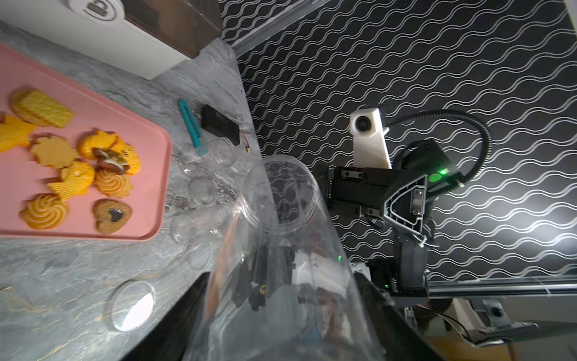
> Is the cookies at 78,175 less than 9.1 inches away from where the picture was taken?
No.
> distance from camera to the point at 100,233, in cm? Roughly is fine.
31 centimetres.
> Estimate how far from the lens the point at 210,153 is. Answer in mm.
565 millimetres.
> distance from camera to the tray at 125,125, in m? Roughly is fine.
0.38 metres.
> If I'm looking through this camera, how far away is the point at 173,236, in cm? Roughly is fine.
41 centimetres.
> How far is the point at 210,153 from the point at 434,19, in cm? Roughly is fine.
79 centimetres.
